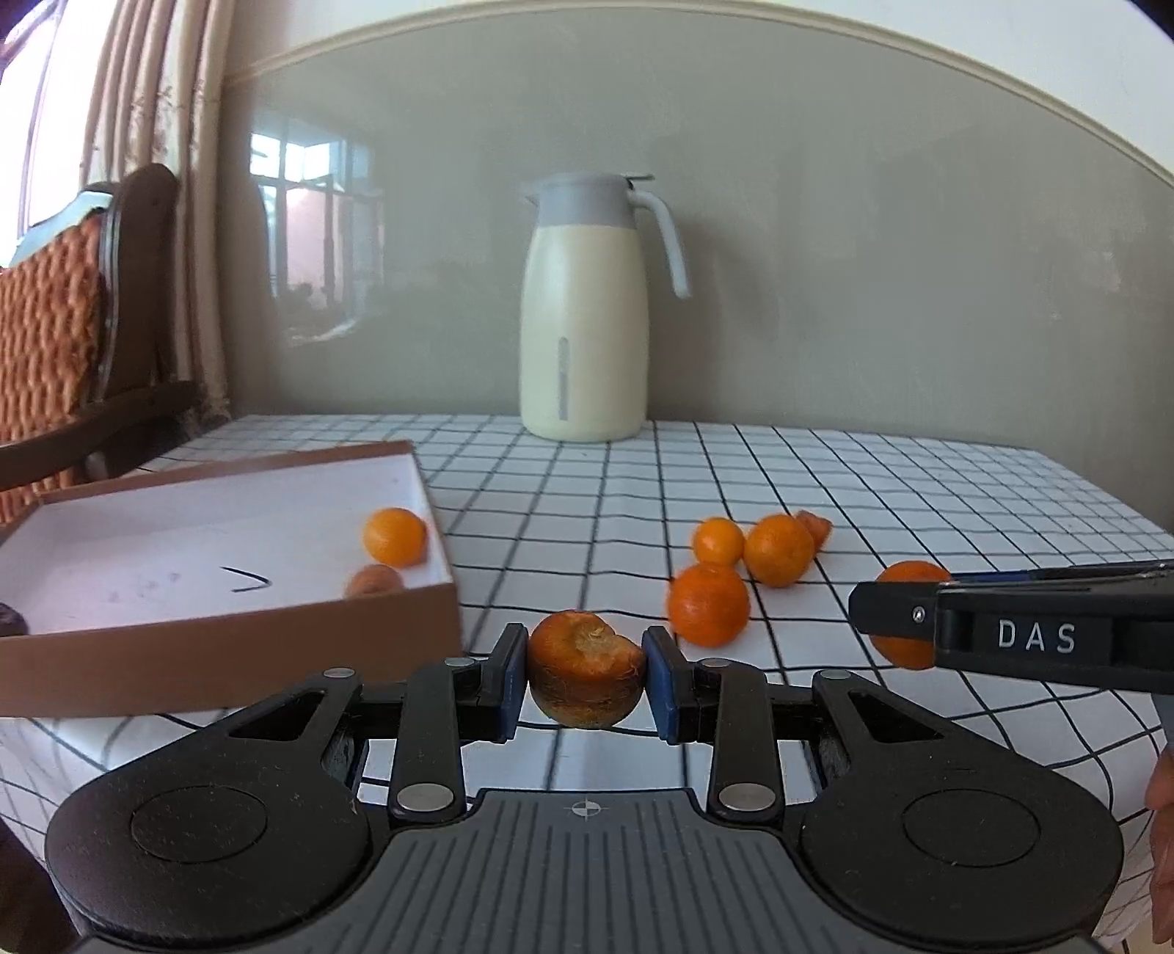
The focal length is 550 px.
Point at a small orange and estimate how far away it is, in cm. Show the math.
Location: (706, 607)
Edge pixels: (667, 596), (749, 613)
Size in pixels = √((749 − 667)² + (613 − 596)²) = 84 px
Physical size ≈ 3.8 cm
Depth = focal length × physical size ÷ size in pixels = 550 × 3.8 ÷ 84 = 24.9 cm
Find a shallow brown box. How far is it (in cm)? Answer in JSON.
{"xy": [193, 588], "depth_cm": 26.3}
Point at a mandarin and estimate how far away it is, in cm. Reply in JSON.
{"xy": [780, 548], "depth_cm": 28.0}
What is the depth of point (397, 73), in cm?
52.1
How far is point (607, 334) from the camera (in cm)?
50.5
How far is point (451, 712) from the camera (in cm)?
8.3
